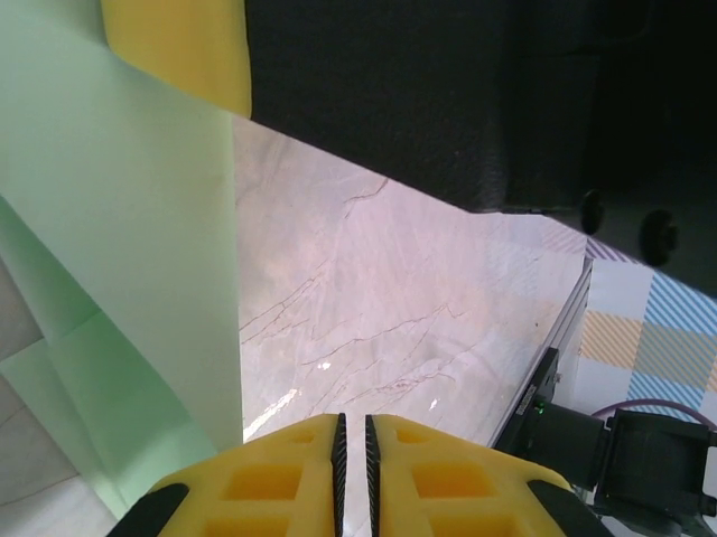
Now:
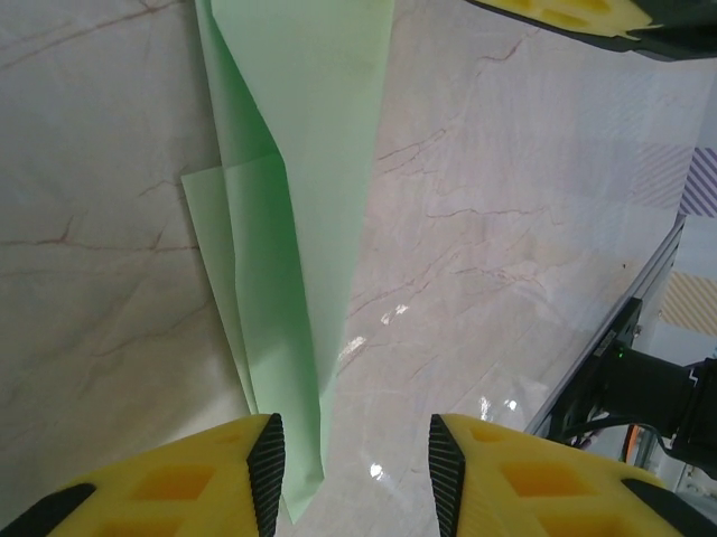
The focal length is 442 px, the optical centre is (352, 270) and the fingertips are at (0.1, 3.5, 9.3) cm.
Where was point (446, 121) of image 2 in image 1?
[313, 270]
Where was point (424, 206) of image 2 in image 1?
[297, 357]
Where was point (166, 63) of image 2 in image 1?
out of view
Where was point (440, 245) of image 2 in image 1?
[323, 384]
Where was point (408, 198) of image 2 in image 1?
[276, 357]
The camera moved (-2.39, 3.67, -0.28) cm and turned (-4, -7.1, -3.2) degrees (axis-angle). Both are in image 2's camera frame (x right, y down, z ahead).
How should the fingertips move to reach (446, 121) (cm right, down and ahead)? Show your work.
Match in image 1: (313, 270)
Lens distortion: small
With the camera's turn undone = (313, 270) rotated by (4, 7.1, 3.2) degrees = (369, 238)
Parallax in y = 238 - 121 = 117 px
Pixels from centre = 238 - 270 = -32 px
Depth = (focal length × move down - pixels from centre × move ahead) / parallax = (442 × 3.67 - (-32) × (-0.28)) / 117 = (1622.14 - 8.96) / 117 = 1613.18 / 117 = 13.8 cm
Right of the camera = (x - centre x) × depth / focal length = (446 - 352) × 13.8 / 442 = 2.9 cm
Down from the camera = (y - centre y) × depth / focal length = (121 - 270) × 13.8 / 442 = -4.7 cm
From the fingertips = (right, down, depth) - fingertips = (2.9, -4.7, 13.8) - (0.1, 3.5, 9.3) = (2.8, -8.2, 4.5) cm
Between the fingers? no
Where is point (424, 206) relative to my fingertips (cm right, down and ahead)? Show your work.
Match in image 1: (297, 357)
Lens distortion: small
With the camera's turn undone = (297, 357) rotated by (4, 7.1, 3.2) degrees = (349, 323)
Parallax in y = 323 - 206 = 117 px
Pixels from centre = 323 - 270 = 53 px
Depth = (focal length × move down - pixels from centre × move ahead) / parallax = (442 × 3.67 - 53 × (-0.28)) / 117 = (1622.14 - (-14.84)) / 117 = 1636.98 / 117 = 14.0 cm
Right of the camera = (x - centre x) × depth / focal length = (424 - 352) × 14.0 / 442 = 2.3 cm
Down from the camera = (y - centre y) × depth / focal length = (206 - 270) × 14.0 / 442 = -2.0 cm
From the fingertips = (right, down, depth) - fingertips = (2.3, -2.0, 14.0) - (0.1, 3.5, 9.3) = (2.2, -5.5, 4.7) cm
Between the fingers? no
